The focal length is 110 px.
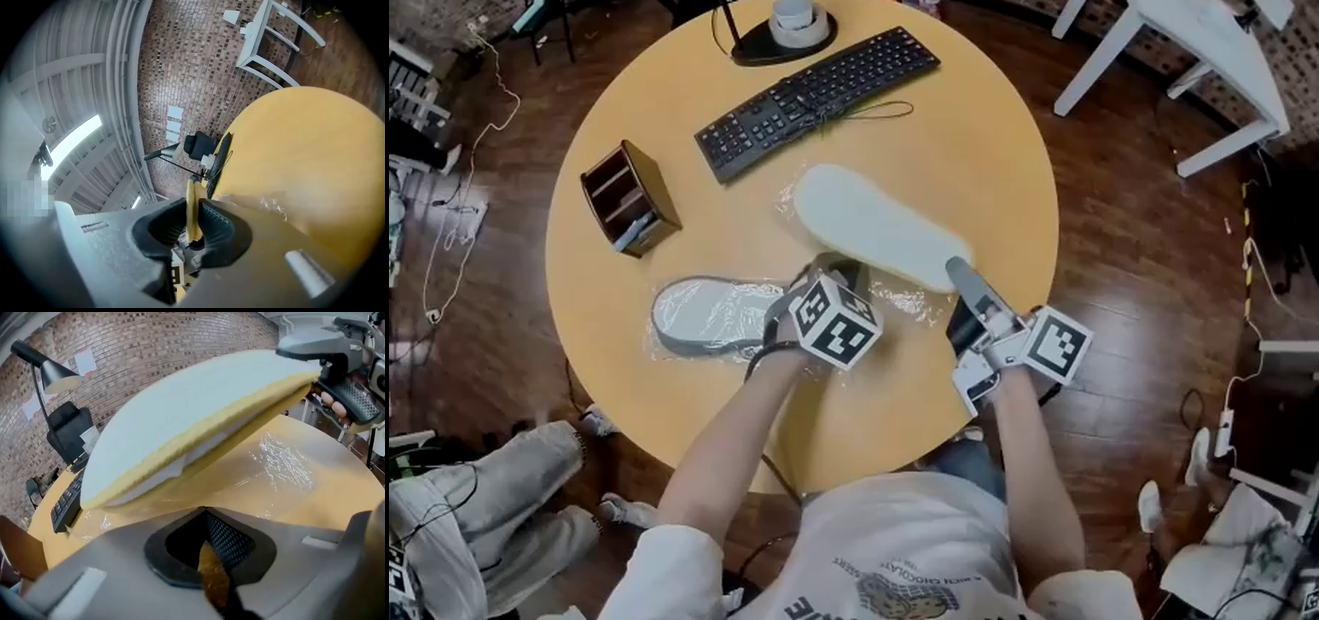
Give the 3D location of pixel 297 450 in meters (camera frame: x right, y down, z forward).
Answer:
(0.179, -0.024, 0.136)

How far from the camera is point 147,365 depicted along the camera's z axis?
3.203 ft

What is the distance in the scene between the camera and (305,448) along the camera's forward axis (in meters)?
0.132

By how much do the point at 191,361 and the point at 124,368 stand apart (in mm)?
910

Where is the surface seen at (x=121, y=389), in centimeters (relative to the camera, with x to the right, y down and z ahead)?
(-87.5, -88.1, 100.4)

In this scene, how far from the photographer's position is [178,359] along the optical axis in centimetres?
106.6

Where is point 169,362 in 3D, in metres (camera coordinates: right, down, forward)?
(-0.335, -1.329, 1.057)

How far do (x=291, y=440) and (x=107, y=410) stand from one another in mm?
1641

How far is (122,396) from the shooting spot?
41.55 inches

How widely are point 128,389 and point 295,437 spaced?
1.583 meters

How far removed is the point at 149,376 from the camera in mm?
1065

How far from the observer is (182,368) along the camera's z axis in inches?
46.01

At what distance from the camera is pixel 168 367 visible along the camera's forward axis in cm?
109.0

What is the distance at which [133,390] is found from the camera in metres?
1.077

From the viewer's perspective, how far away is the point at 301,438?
0.145m
